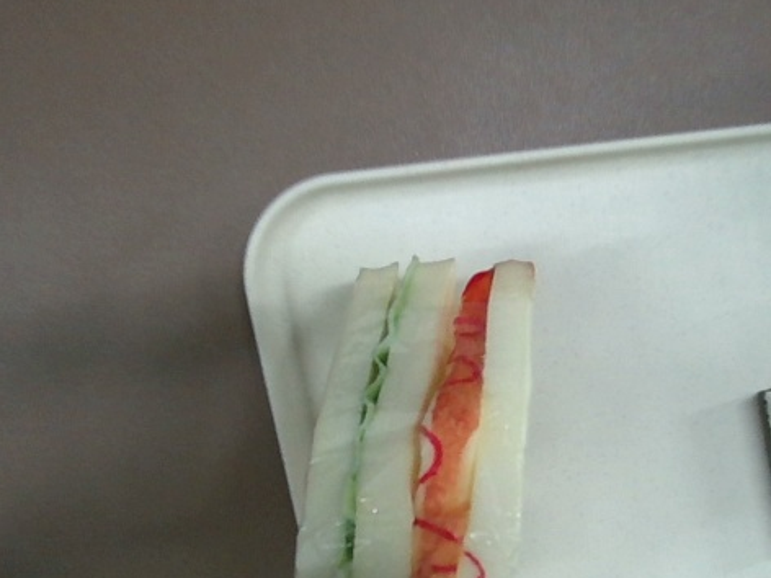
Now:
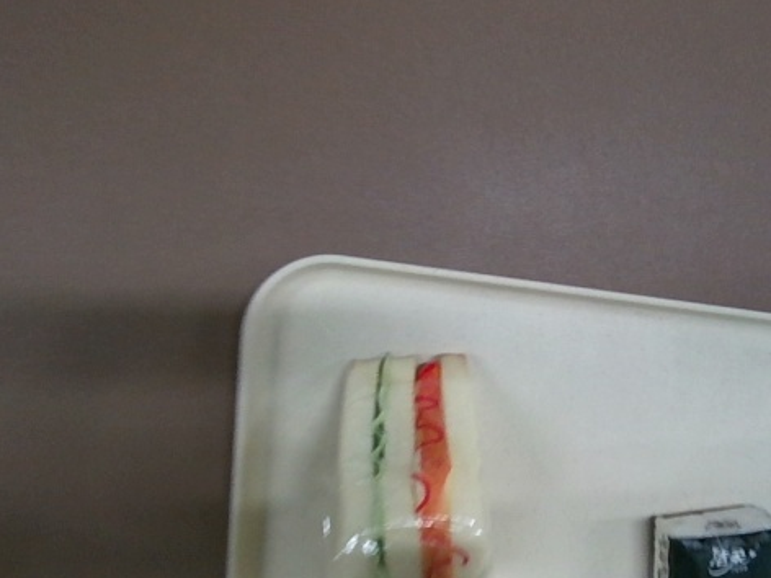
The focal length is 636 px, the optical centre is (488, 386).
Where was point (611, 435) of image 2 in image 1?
[693, 310]
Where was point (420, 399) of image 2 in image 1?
[464, 317]
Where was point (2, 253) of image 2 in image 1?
out of view
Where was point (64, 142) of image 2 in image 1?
out of view
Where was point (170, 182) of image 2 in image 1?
[118, 139]
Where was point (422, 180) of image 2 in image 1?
[402, 60]
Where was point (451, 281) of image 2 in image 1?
[466, 174]
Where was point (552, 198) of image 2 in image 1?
[562, 40]
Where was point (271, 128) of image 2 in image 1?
[212, 42]
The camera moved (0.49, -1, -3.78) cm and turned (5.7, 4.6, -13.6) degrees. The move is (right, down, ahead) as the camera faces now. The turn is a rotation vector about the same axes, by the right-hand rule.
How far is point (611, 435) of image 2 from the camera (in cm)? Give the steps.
In image 1: (693, 310)
Lens distortion: small
Corrected for the turn = (693, 310) rotated by (-5.7, -4.6, 13.6) degrees = (642, 417)
Parallax in x = 642 - 611 = 31 px
Pixels from centre = 642 - 488 = 154 px
Depth = (focal length * move right - pixels from centre * move ahead) / parallax = (636 * 0.49 - 154 * (-3.78)) / 31 = (311.64 - (-582.12)) / 31 = 893.76 / 31 = 28.8 cm
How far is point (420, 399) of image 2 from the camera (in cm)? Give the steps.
In image 1: (464, 317)
Lens distortion: small
Corrected for the turn = (464, 317) rotated by (-5.7, -4.6, 13.6) degrees = (423, 370)
Parallax in y = 370 - 399 = -29 px
Pixels from centre = 370 - 386 = -16 px
Depth = (focal length * move down - pixels from centre * move ahead) / parallax = (636 * (-1) - (-16) * (-3.78)) / (-29) = (-636 - 60.48) / (-29) = -696.48 / (-29) = 24.0 cm
